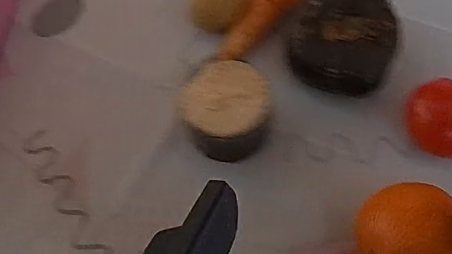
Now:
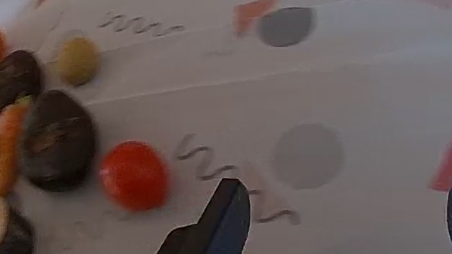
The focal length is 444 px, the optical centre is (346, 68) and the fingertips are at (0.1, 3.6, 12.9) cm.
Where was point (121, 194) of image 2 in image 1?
[428, 132]
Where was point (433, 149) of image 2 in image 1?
out of view
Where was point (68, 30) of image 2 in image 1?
out of view
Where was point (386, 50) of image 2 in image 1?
out of view
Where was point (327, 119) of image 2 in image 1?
out of view
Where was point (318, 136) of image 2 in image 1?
out of view
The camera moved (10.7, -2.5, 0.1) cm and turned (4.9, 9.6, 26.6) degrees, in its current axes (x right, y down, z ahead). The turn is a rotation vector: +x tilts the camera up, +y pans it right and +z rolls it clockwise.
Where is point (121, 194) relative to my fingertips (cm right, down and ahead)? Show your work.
Match in image 1: (428, 132)
Lens distortion: too large to triangulate
Depth by eye ~ 15.8 cm
Right of the camera ~ -9.1 cm
Down from the camera ~ 5.1 cm
From the fingertips = (right, down, depth) - fingertips = (-9.1, 5.1, 15.8) - (0.1, 3.6, 12.9) = (-9.2, 1.5, 2.9) cm
Is that point where the fingertips would close? no
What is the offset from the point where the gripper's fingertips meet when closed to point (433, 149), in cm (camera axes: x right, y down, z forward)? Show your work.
Match in image 1: out of view, so can't triangulate
Depth by eye ~ 17.9 cm
Right of the camera = (x - centre x) * depth / focal length = (433 - 346) * 17.9 / 444 = 3.5 cm
Down from the camera = (y - centre y) * depth / focal length = (149 - 68) * 17.9 / 444 = 3.3 cm
From the fingertips = (right, down, depth) - fingertips = (3.5, 3.3, 17.9) - (0.1, 3.6, 12.9) = (3.4, -0.3, 5.0) cm
Is that point where the fingertips would close? no
